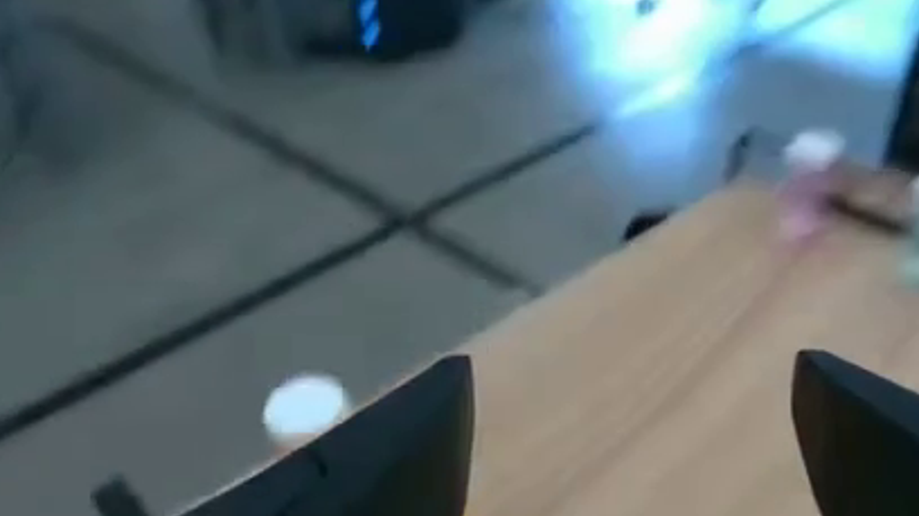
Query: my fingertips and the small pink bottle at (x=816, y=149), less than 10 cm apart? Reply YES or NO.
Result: NO
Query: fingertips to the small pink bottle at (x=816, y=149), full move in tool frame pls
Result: 13.2 cm right; 2.8 cm down; 31.7 cm forward
